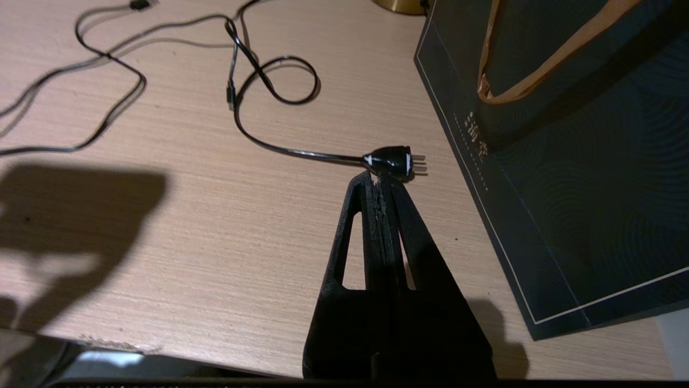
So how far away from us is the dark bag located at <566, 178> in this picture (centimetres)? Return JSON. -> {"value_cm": 22.1}
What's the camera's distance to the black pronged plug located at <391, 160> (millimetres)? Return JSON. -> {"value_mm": 317}
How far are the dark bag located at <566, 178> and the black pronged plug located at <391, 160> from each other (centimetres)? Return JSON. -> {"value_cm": 14.0}
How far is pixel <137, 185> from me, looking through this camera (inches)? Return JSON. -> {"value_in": 11.7}
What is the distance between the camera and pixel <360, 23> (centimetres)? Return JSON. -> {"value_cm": 44.4}
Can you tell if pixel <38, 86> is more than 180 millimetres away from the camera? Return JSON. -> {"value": true}
